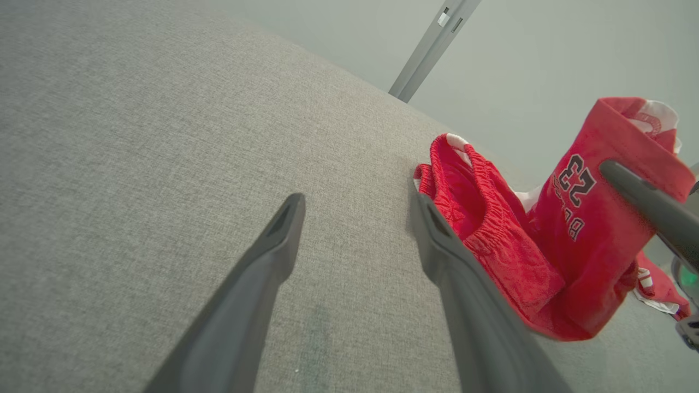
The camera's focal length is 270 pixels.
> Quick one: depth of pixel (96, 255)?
0.115m
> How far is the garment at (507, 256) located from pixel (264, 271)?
0.184m
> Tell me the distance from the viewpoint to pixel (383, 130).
0.305m
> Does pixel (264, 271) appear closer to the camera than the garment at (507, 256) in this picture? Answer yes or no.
yes
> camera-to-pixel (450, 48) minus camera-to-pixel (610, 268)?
0.511m
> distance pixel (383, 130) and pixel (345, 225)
0.154m
